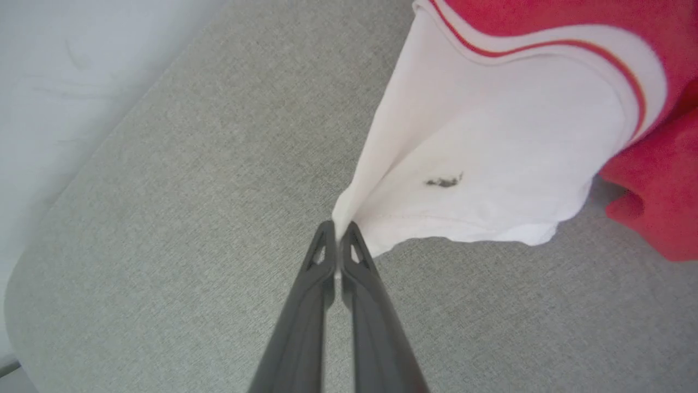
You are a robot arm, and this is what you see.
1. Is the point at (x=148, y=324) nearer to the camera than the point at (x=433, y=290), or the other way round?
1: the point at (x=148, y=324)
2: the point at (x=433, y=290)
2: the point at (x=433, y=290)
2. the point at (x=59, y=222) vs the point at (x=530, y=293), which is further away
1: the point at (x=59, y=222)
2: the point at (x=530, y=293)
1: the point at (x=59, y=222)
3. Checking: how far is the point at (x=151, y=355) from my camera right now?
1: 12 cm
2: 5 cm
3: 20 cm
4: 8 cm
3: 20 cm
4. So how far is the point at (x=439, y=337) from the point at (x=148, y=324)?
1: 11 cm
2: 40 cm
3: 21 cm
3: 21 cm
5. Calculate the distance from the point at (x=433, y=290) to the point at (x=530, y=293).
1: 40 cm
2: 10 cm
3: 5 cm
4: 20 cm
3: 5 cm
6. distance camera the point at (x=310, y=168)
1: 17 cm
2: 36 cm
1: 17 cm
